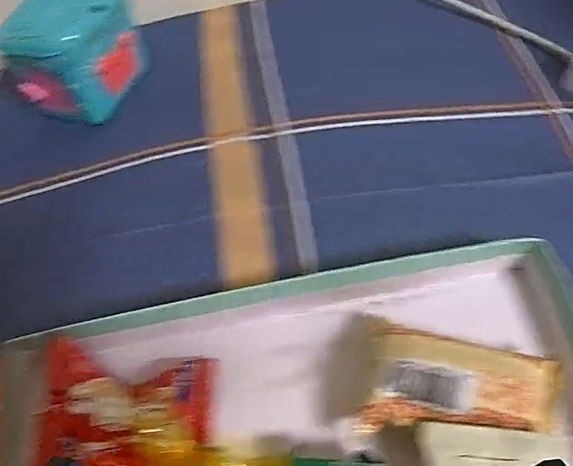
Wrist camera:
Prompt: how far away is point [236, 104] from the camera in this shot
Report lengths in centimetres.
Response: 34.6

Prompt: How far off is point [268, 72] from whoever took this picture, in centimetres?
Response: 36.1

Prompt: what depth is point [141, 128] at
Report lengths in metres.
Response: 0.342

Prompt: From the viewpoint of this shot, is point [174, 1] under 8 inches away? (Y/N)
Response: N

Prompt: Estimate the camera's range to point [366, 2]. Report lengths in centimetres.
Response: 40.5

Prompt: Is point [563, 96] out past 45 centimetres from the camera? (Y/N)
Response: N

